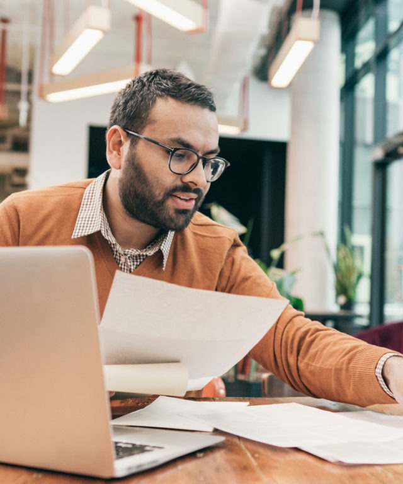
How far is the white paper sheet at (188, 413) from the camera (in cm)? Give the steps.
Endpoints: (112, 424), (248, 402)
Real size ≈ 22.0 cm
Apparent size = √((248 − 112)² + (424 − 402)²) = 138 px
Focal length ≈ 560 px
Distance from the camera = focal length × real size ÷ apparent size = 560 × 22.0 ÷ 138 = 89.3 cm
